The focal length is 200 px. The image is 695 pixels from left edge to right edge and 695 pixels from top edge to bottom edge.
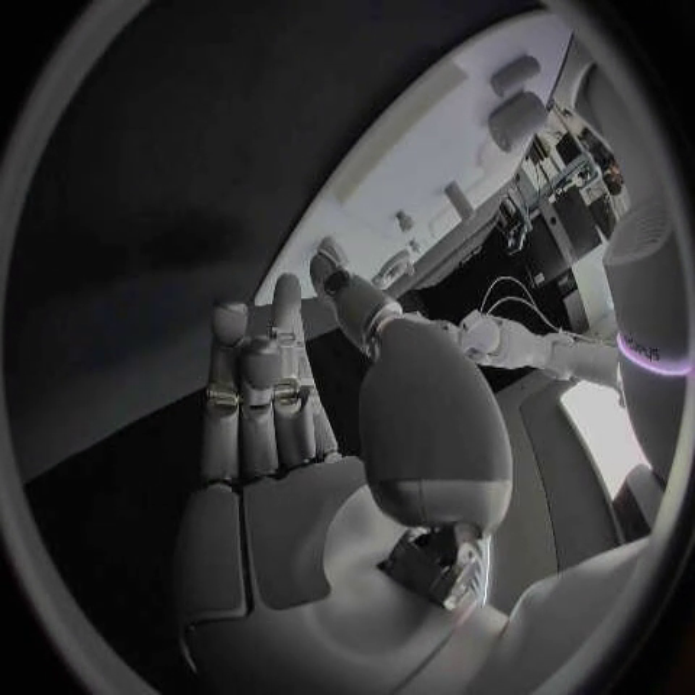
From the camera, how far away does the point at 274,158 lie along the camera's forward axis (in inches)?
2.99

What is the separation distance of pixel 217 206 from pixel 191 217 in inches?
0.56

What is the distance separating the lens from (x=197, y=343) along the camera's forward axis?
0.164 m

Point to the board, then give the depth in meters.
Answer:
(420, 161), 0.108 meters

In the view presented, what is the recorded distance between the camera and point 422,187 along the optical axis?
0.141m

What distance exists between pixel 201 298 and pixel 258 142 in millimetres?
100

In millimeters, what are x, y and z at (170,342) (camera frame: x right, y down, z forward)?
(-147, -3, 130)

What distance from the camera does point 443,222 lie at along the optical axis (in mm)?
268

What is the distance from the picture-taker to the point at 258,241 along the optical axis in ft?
0.386

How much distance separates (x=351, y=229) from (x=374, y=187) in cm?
4.9

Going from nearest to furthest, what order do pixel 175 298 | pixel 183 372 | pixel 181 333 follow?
pixel 175 298 < pixel 181 333 < pixel 183 372

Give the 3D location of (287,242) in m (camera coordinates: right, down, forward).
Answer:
(-0.039, -0.061, 0.130)

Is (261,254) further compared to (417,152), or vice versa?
(261,254)

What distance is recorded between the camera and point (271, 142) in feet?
0.223

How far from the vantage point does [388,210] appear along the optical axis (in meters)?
0.148

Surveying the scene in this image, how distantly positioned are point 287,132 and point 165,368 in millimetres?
199

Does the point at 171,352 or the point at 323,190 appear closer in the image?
the point at 323,190

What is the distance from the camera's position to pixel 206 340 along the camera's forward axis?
172 mm
